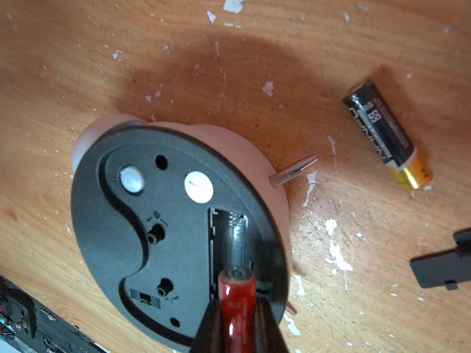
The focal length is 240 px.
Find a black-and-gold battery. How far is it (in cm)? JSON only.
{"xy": [395, 147], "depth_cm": 10.5}
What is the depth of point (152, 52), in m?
0.148
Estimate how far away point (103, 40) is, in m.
0.158
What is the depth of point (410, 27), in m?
0.102
